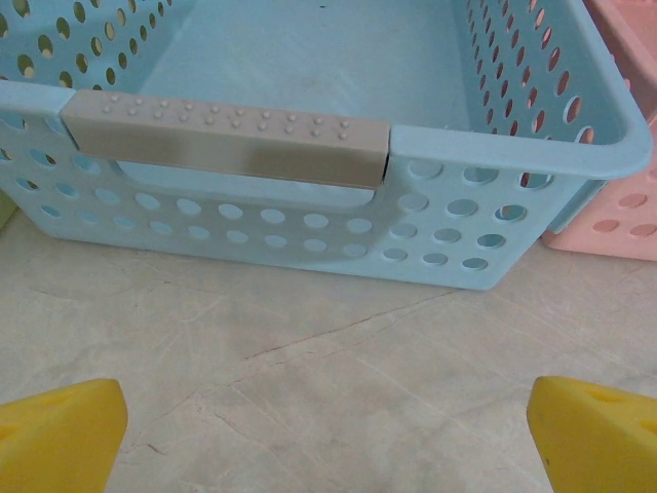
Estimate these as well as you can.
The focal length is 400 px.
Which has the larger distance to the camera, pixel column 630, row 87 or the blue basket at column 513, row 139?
pixel column 630, row 87
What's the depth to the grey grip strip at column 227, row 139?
around 10.0 cm
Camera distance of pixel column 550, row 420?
around 8.5 cm
